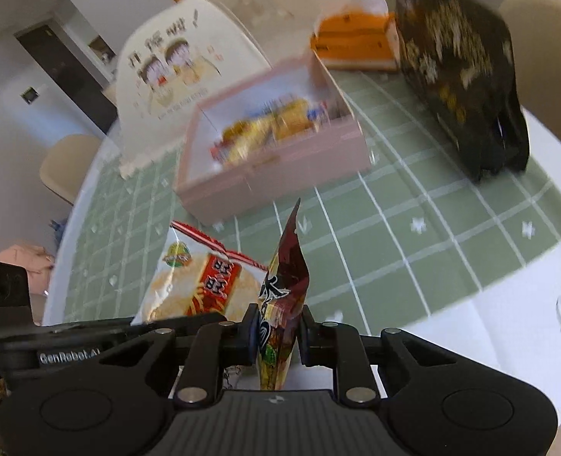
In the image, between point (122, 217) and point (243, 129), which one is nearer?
point (243, 129)

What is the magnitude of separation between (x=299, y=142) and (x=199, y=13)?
0.38 metres

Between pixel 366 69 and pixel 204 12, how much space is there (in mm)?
299

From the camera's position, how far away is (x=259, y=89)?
385 mm

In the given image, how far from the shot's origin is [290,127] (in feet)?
1.04

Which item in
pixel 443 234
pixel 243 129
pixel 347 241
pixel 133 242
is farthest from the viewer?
pixel 133 242

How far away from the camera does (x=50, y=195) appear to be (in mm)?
1807

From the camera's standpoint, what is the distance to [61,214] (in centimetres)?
186.4

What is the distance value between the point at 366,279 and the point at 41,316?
4.027ft

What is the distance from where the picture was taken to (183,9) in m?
0.40

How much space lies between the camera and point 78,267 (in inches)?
17.25

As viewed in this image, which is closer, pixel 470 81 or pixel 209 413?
pixel 209 413

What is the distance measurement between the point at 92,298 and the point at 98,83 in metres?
4.20

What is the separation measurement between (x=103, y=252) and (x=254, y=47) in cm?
41.8

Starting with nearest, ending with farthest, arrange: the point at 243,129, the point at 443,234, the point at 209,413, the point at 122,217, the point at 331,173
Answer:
the point at 209,413
the point at 443,234
the point at 331,173
the point at 243,129
the point at 122,217

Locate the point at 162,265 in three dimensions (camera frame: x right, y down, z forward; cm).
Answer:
(-7.1, 2.2, 16.2)

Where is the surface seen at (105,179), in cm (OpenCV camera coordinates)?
(-42.9, -12.4, 60.3)

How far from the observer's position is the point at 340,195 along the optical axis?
0.902ft

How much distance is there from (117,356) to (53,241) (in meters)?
2.36

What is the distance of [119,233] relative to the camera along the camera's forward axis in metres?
0.42

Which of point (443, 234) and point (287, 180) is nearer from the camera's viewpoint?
point (443, 234)

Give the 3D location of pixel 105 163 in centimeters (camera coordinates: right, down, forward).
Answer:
(-49.2, -18.9, 68.4)

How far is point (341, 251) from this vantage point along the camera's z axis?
241 mm
